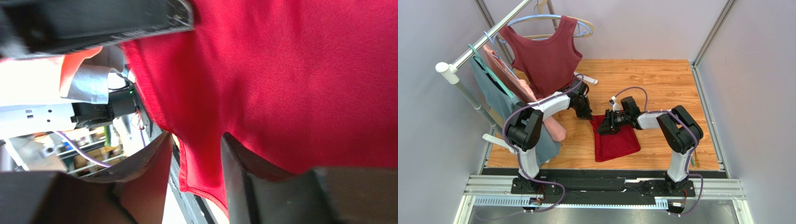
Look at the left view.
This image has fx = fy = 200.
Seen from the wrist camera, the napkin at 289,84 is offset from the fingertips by 1.9 inches right.
